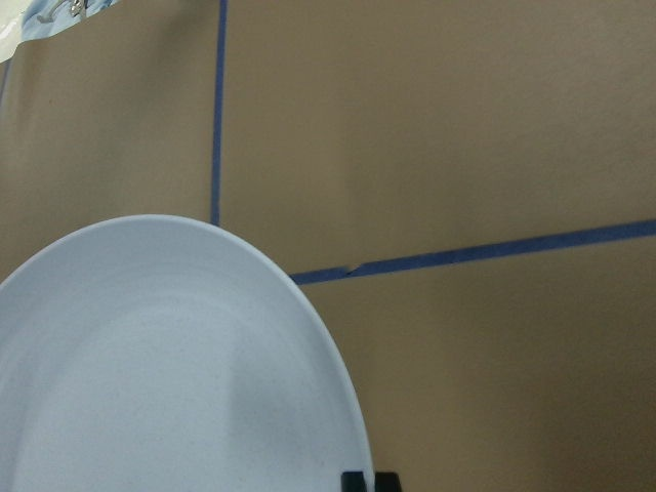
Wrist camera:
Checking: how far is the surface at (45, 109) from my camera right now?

The scene depth at the surface at (45, 109) is 612 millimeters.

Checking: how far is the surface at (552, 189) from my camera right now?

The scene depth at the surface at (552, 189) is 312 millimeters.

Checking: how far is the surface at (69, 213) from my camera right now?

The scene depth at the surface at (69, 213) is 531 millimeters.

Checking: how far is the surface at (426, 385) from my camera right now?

The scene depth at the surface at (426, 385) is 313 millimeters.

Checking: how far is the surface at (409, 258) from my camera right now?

The scene depth at the surface at (409, 258) is 341 millimeters.

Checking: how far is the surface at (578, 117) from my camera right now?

The scene depth at the surface at (578, 117) is 317 millimeters.

